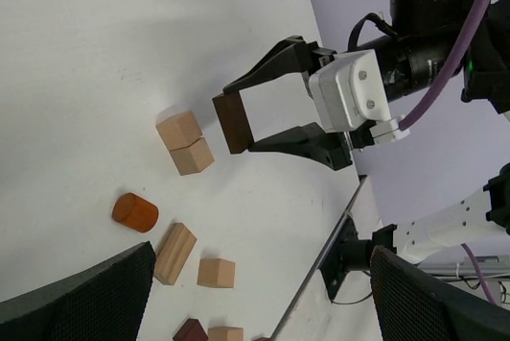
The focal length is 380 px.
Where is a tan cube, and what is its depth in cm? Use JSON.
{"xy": [217, 273], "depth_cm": 41.6}
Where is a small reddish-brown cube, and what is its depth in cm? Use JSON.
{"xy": [190, 338], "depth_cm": 39.0}
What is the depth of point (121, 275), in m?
0.119
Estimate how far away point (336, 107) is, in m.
0.246
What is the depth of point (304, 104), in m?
0.709
